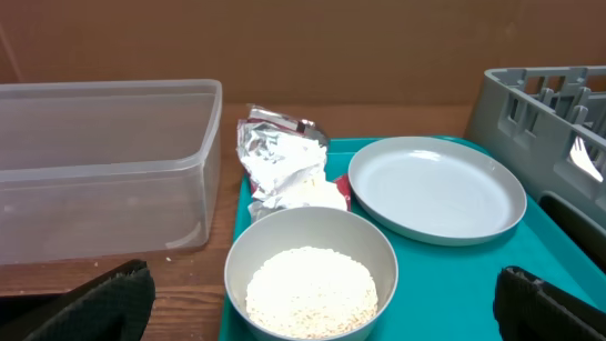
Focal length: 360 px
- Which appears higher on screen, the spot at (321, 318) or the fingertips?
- The fingertips
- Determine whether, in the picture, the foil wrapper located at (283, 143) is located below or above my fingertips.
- Above
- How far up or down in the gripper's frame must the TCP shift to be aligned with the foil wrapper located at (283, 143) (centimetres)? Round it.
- 9 centimetres down
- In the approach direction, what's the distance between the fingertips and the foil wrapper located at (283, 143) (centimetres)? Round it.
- 28 centimetres
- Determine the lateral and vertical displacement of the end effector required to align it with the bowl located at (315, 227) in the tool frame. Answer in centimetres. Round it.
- 1 centimetre left, 12 centimetres down
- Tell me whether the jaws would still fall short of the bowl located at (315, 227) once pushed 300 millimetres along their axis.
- No
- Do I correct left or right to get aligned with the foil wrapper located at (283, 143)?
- Left
